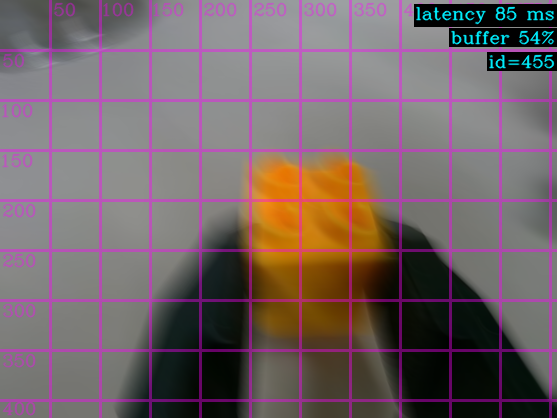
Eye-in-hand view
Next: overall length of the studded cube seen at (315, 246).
4.7 cm end to end.
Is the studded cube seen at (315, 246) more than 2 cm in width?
yes
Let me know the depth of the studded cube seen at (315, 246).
The depth is 7.6 cm.
